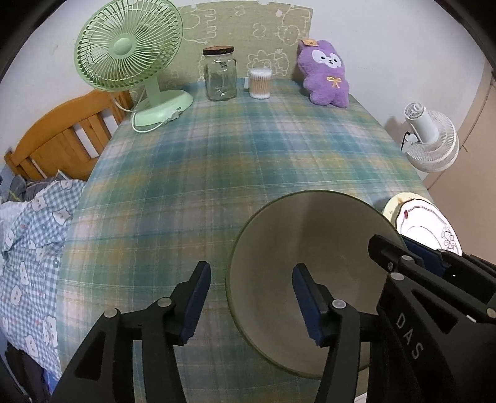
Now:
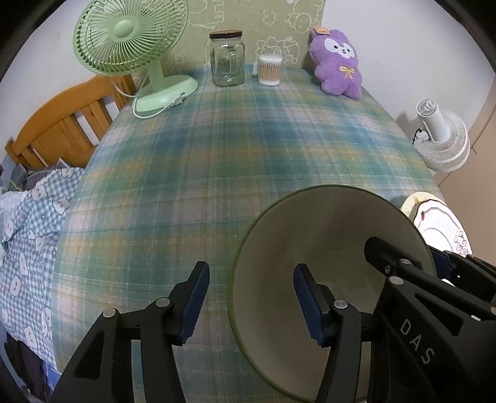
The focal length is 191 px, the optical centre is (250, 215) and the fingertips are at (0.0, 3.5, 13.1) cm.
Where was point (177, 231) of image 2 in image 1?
[178, 237]
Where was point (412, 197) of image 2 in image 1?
[396, 198]
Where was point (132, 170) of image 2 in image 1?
[133, 182]
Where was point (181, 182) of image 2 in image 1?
[181, 193]
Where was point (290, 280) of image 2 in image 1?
[286, 278]
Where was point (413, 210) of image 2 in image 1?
[396, 209]
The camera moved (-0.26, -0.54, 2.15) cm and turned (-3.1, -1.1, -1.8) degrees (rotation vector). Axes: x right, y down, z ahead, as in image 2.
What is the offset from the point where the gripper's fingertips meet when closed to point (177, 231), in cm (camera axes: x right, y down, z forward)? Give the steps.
Same point in image 1: (178, 237)
Lens distortion: small
With the camera's turn undone = (178, 237) rotated by (3.1, 1.1, 1.8) degrees = (182, 224)
Parallax in y = 224 - 231 = -7 px, too small to triangulate
Depth by eye ≈ 20.0 cm
Right of the camera ≈ -8.1 cm
Down from the camera ≈ 1.7 cm
Offset = (right, down, depth) - fingertips = (-8.1, 1.7, 20.0) - (0.0, 3.5, 13.1) = (-8.1, -1.8, 6.9) cm
Between the fingers? no
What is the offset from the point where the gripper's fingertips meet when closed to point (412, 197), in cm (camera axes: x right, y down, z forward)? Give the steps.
Same point in image 1: (396, 198)
Lens distortion: too large to triangulate
Depth by eye ≈ 17.7 cm
Right of the camera ≈ 20.7 cm
Down from the camera ≈ -2.4 cm
Offset = (right, down, depth) - fingertips = (20.7, -2.4, 17.7) - (0.0, 3.5, 13.1) = (20.7, -5.9, 4.6) cm
Between the fingers? no
